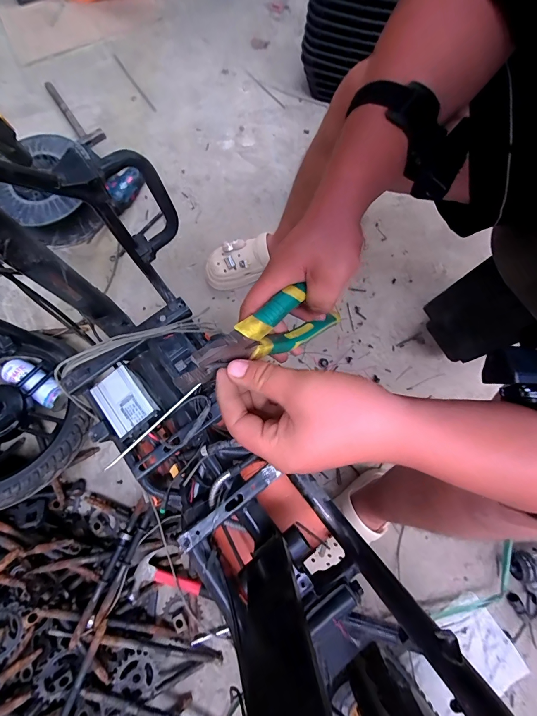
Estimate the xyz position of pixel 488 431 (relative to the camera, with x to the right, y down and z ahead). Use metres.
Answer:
(0.143, 0.047, 0.218)

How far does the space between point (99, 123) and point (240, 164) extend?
49.9cm

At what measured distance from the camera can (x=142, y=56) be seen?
1137 millimetres

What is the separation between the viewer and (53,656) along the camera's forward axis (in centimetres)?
65.4

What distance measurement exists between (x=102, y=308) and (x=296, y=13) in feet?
4.864

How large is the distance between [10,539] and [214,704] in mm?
550

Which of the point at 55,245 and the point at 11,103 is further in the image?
the point at 11,103

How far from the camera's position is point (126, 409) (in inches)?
20.07

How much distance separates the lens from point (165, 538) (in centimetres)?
74.2

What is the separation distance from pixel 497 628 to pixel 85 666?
2.739ft

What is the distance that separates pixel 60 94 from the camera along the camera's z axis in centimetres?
104.4

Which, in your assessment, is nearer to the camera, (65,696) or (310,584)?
(310,584)

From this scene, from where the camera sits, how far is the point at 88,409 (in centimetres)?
70.5

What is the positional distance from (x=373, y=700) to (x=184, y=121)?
1.455 metres

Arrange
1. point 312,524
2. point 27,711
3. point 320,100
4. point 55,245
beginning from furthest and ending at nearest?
point 320,100
point 55,245
point 27,711
point 312,524

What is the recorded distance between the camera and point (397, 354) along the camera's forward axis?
846mm

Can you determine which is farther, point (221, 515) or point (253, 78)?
point (253, 78)

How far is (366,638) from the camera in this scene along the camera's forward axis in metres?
0.469

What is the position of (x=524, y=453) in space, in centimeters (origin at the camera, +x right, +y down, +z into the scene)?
(16.3, 6.0, 21.4)

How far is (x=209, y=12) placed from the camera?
1.203m

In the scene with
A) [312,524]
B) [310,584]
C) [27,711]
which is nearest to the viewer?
[310,584]

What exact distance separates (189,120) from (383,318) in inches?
36.12

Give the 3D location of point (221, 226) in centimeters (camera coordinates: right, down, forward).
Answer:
(-14.0, -38.6, 92.4)
